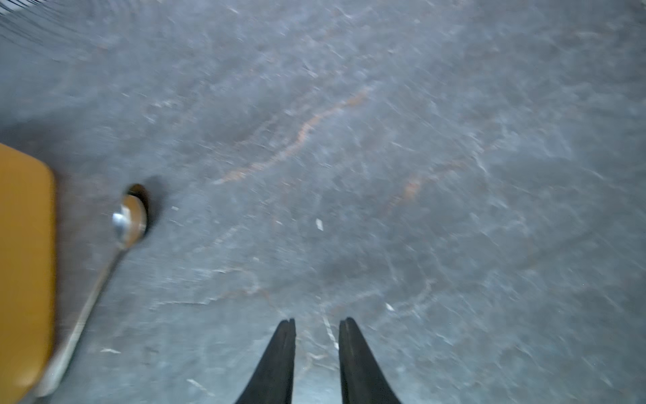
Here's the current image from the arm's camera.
Q1. can u tell if the spoon is left or right of gripper
A1. Left

Q2. Camera distance of the spoon? Say it as you would aloud.
A2. Twenty centimetres

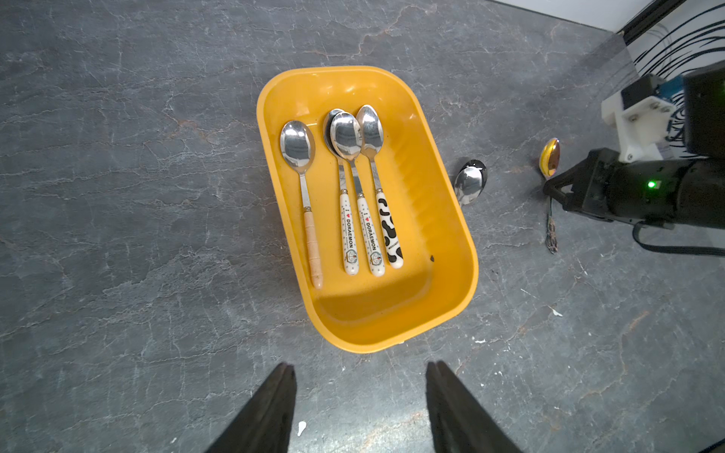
Q3. can u tell if the small steel spoon @ 346,137 is left or right of gripper
A3. Left

Q4. Camera distance of the small steel spoon @ 346,137? Say it as you would aloud.
A4. Twenty-eight centimetres

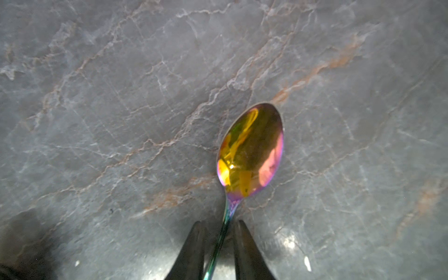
Q5. can u tell if the spoon is left or right of gripper
A5. Right

Q6. Camera distance of the spoon? Say it as you would aloud.
A6. Eight centimetres

